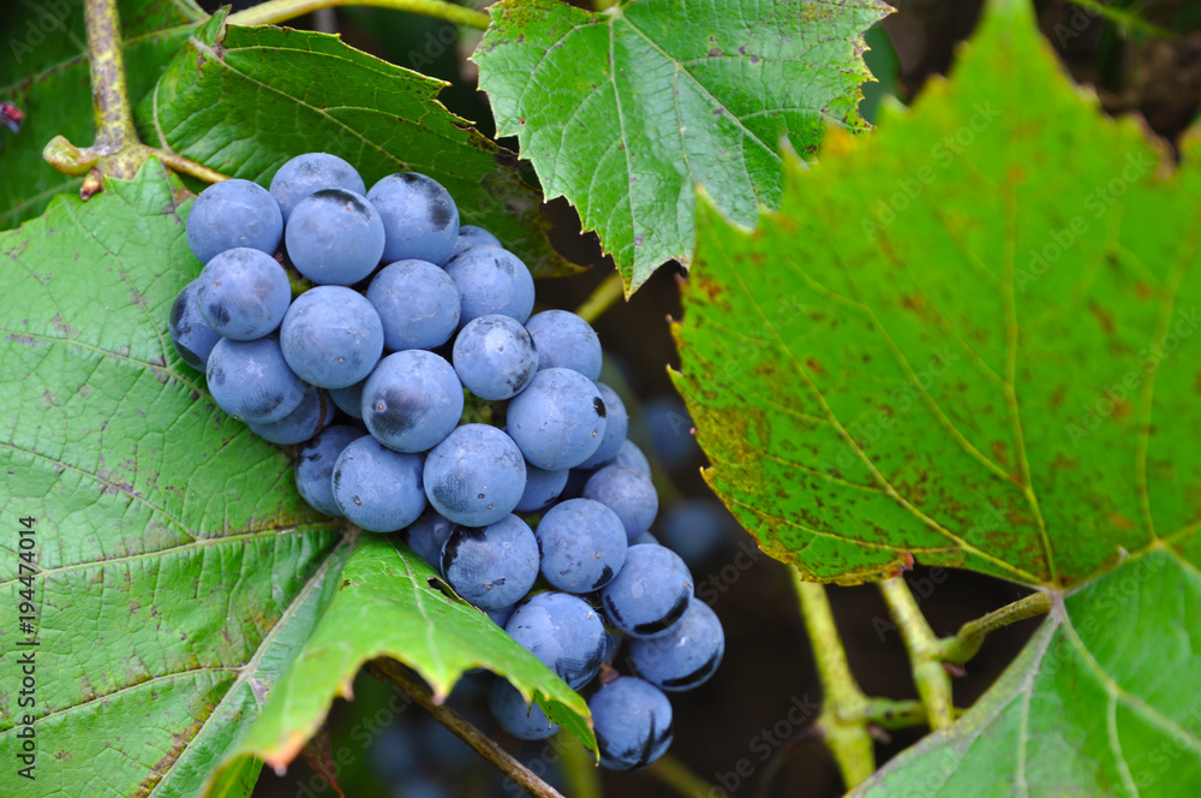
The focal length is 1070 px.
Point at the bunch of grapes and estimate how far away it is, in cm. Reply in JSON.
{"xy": [420, 441], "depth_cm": 14.7}
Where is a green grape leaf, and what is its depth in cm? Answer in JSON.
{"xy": [339, 117], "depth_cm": 17.5}
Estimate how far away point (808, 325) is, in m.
0.13
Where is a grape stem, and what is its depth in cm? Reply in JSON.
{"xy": [836, 689], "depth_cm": 21.1}
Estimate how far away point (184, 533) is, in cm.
16.2
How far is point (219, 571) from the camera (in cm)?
16.3
